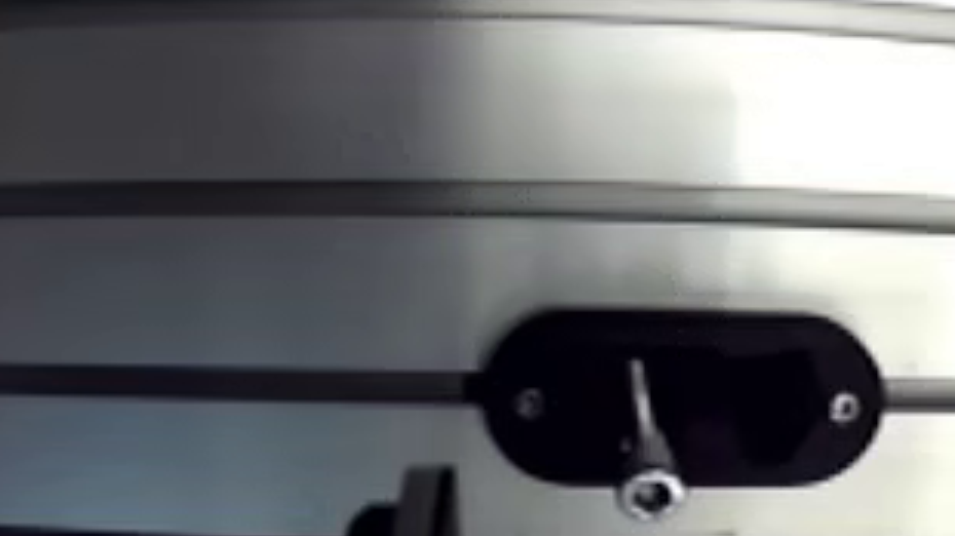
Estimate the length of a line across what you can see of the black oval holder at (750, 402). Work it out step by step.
Actual size: about 10.8 cm
Edge pixels: (469, 393), (885, 404)
Size in the image = sqrt((885 - 469)^2 + (404 - 393)^2) = 416 px
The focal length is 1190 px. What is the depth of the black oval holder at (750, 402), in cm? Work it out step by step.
Depth = focal length * actual size / size in the image = 1190 * 10.8 / 416 = 30.9 cm
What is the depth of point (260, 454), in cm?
31.3
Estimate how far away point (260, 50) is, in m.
0.280
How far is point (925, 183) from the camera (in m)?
0.293
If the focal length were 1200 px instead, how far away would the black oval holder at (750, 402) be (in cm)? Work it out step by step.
Depth = focal length * actual size / size in the image = 1200 * 10.8 / 416 = 31.2 cm
